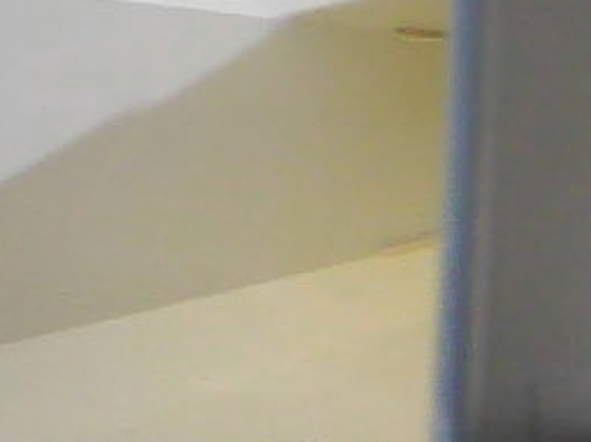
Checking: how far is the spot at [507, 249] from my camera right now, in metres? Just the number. 0.093
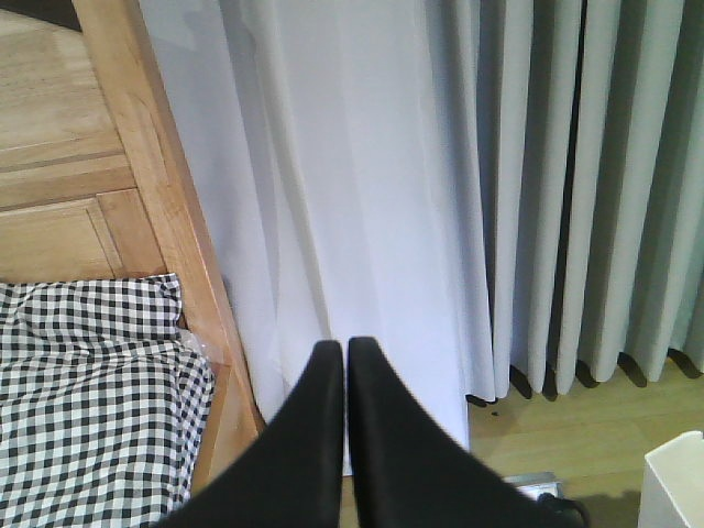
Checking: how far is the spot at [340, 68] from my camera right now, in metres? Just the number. 0.828
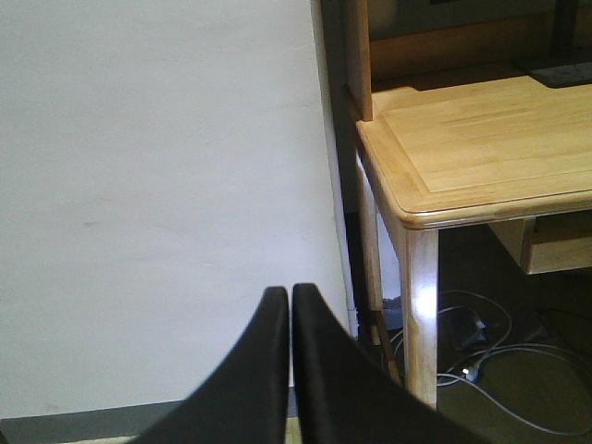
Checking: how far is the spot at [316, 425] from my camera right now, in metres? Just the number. 0.063
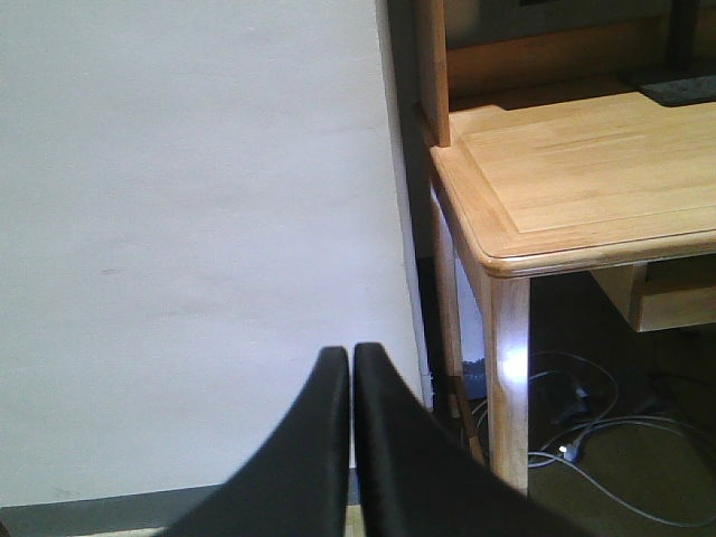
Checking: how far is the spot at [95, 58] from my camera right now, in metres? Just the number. 0.691
